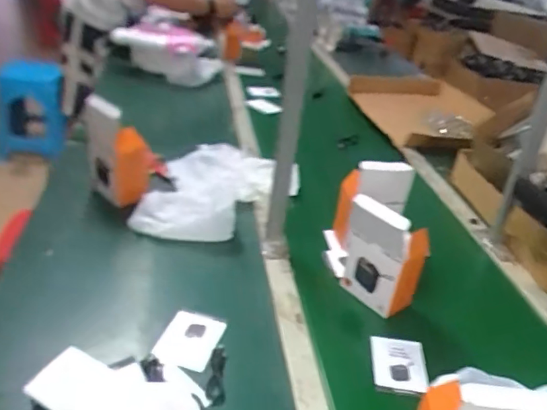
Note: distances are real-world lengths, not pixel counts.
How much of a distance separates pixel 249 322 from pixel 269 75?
1.314 m

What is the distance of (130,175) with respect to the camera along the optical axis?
37.35 inches

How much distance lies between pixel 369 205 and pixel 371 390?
0.280 meters

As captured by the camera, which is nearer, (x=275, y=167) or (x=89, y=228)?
(x=89, y=228)

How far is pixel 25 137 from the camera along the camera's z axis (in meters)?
2.370

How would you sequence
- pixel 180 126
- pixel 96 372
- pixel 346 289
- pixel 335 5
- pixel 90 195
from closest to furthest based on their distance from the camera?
pixel 96 372 < pixel 346 289 < pixel 90 195 < pixel 180 126 < pixel 335 5

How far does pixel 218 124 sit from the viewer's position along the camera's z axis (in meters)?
1.543

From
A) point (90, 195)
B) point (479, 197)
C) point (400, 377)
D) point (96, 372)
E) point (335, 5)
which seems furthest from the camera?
point (335, 5)

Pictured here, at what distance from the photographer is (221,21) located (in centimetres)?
161.4

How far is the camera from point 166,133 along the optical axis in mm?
1649

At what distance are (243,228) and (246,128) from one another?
2.454ft

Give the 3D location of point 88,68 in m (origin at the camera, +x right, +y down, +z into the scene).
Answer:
(-0.601, -0.443, 1.674)

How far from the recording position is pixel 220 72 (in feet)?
4.771

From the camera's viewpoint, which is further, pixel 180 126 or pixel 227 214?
pixel 180 126

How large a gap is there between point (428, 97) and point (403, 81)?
0.398 feet

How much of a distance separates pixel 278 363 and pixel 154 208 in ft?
1.204

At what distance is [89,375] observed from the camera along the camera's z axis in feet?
1.896

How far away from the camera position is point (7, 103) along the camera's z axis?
7.735 feet

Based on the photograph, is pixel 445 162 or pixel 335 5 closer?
pixel 445 162

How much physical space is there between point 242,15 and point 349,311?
1336mm

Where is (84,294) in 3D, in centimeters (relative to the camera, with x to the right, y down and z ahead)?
(-27.1, 12.9, 73.8)

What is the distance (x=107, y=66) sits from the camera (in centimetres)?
161.4

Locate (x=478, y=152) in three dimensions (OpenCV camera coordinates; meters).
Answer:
(0.454, -0.117, 1.108)
